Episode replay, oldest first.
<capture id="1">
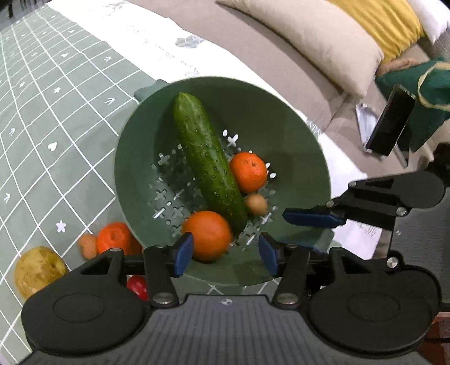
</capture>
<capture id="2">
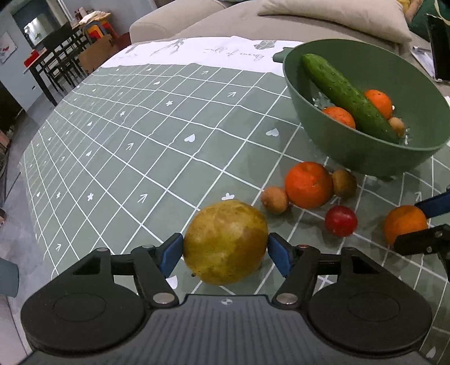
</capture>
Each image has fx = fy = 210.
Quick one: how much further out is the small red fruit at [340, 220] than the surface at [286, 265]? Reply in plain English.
Roughly 1.9 inches.
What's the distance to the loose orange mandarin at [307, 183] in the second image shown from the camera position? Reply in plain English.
Estimated at 6.4 inches.
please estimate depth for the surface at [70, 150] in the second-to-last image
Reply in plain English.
About 8.0 inches.
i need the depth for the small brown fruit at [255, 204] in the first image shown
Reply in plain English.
8.8 inches, roughly.
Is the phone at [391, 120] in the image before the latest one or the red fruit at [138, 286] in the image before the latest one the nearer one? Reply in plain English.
The nearer one is the red fruit.
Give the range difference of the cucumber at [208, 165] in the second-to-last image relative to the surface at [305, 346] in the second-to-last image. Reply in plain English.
by 6.1 inches
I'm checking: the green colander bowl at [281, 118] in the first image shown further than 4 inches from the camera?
yes
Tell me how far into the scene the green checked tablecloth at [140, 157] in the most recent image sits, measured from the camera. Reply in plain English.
The camera is 10.8 inches from the green checked tablecloth at [140, 157] in the most recent image.
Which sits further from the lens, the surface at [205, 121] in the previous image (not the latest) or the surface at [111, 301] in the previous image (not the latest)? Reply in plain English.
The surface at [205, 121] in the previous image (not the latest) is deeper.
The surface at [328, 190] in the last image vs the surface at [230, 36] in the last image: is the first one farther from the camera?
no
